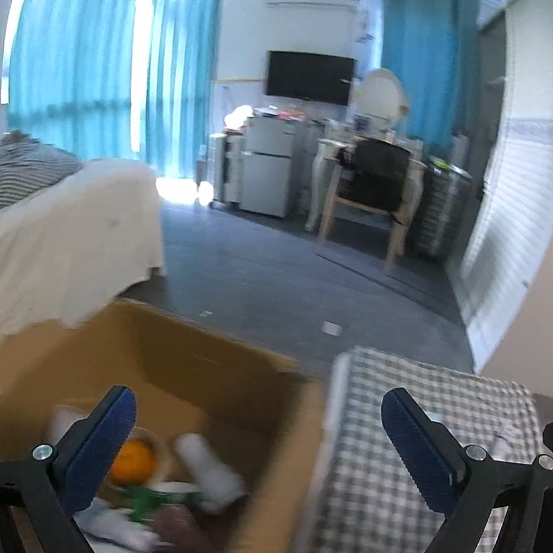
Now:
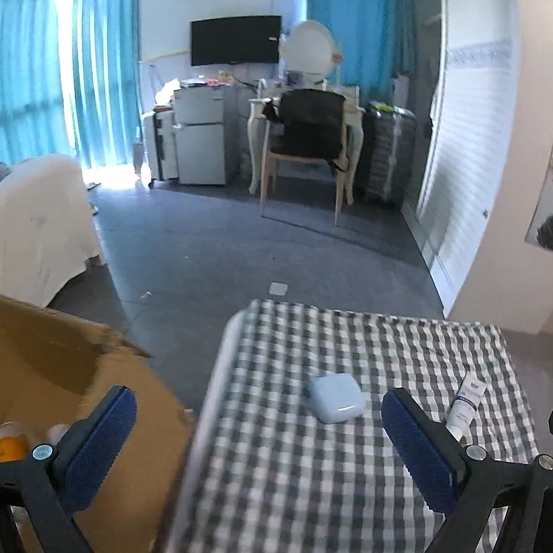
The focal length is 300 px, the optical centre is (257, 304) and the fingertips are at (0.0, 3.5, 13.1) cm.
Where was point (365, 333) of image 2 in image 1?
[439, 382]
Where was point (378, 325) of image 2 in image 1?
[448, 377]
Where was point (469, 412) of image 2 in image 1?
[505, 447]
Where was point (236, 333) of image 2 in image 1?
[346, 371]
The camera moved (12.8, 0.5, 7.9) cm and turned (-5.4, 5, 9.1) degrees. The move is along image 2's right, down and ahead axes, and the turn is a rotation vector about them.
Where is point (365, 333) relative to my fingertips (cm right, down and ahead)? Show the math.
Same point in image 1: (439, 382)
Lens distortion: too large to triangulate
Depth by eye ≈ 34.0 cm
Right of the camera ≈ 12.9 cm
Down from the camera ≈ 3.4 cm
From the fingertips = (right, down, depth) − fingertips = (12.9, 3.4, 34.0) − (0.0, 3.5, 13.1) = (12.9, -0.1, 20.9) cm
Between the fingers? no
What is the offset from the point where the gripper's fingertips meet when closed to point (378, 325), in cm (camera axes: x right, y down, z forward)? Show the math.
Same point in image 1: (448, 377)
Lens distortion: too large to triangulate
Depth by eye ≈ 34.4 cm
Right of the camera ≈ 14.7 cm
Down from the camera ≈ 2.5 cm
From the fingertips = (right, down, depth) − fingertips = (14.7, 2.5, 34.4) − (0.0, 3.5, 13.1) = (14.7, -1.0, 21.3) cm
Between the fingers? no
